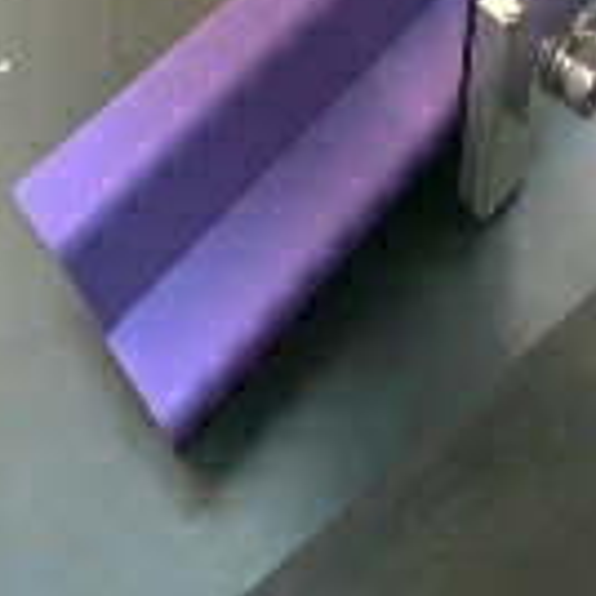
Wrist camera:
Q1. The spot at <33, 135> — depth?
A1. about 15.5 cm

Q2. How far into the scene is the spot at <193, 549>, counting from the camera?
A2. about 12.4 cm

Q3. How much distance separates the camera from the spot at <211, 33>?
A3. about 12.5 cm

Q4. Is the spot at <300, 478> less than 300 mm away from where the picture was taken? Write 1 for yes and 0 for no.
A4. 1

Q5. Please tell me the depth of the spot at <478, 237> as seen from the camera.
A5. about 13.9 cm

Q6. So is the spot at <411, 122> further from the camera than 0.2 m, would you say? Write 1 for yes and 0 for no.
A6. 0

